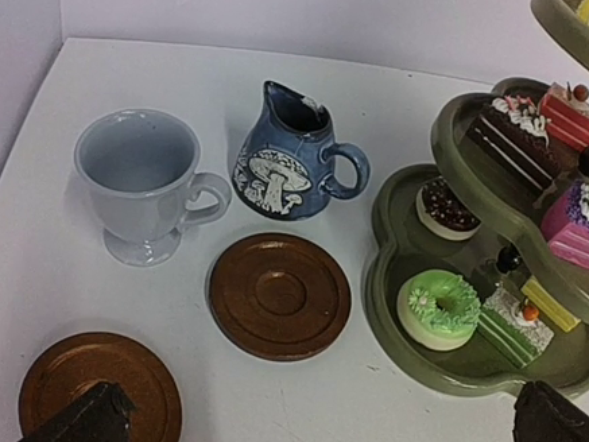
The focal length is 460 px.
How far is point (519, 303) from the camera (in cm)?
34.5
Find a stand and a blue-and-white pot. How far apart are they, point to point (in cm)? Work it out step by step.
Stand: pixel (485, 355), depth ≈ 34.2 cm
Blue-and-white pot: pixel (290, 152), depth ≈ 36.8 cm
Gap across the image ≈ 23.1 cm
Depth gap = 36.8 - 34.2 = 2.6 cm
Distance = √(gap across the image² + depth gap²) = √(23.1² + 2.6²) = 23.2 cm
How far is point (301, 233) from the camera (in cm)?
39.9
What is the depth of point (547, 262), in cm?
24.5
